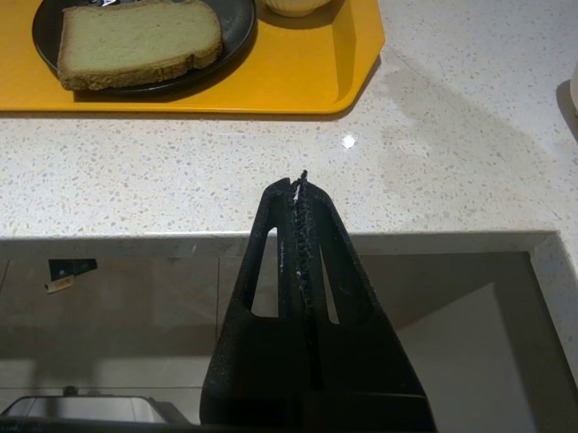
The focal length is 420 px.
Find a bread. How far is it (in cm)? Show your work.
Location: (134, 43)
Edges: (59, 50), (221, 35)
Size in pixels = sqrt((221 - 59)^2 + (50 - 35)^2) = 163 px
Real size: about 13.6 cm
Depth = focal length * real size / size in pixels = 420 * 13.6 / 163 = 35.0 cm
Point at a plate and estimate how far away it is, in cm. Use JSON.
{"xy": [238, 13], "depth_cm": 39.9}
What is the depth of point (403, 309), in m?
0.691
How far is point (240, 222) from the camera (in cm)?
30.9
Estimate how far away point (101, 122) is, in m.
0.355
